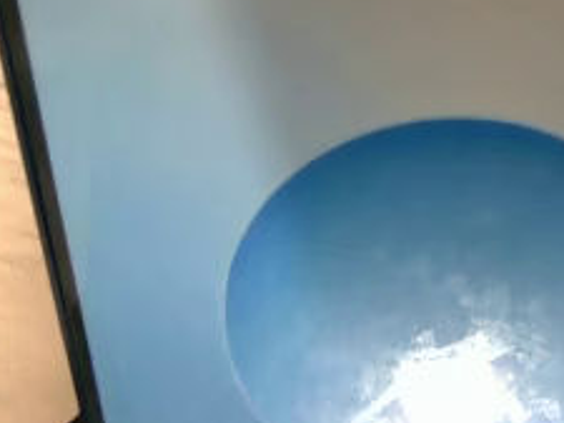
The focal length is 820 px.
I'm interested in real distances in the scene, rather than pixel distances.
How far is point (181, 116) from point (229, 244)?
0.49 inches

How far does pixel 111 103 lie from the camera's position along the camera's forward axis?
0.074 metres

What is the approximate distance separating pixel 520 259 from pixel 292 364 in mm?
25

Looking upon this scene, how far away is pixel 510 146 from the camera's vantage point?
0.227ft

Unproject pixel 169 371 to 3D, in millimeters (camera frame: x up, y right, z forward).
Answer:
(-16, -10, 84)

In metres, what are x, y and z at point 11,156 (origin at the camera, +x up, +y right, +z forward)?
(0.008, -0.039, 0.132)

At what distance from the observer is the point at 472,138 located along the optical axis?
6.9cm

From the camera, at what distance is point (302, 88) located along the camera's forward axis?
7.0 cm

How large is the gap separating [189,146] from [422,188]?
0.068ft

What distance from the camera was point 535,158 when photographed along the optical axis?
0.069 m

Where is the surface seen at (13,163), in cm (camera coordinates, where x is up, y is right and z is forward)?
(0.7, -3.9, 13.3)

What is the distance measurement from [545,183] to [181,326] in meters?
0.037

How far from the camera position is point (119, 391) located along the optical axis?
3.36 inches

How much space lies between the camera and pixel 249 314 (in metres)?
0.080

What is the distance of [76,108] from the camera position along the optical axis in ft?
0.244

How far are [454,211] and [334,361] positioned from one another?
2.0cm

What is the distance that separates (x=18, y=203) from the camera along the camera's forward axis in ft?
0.453
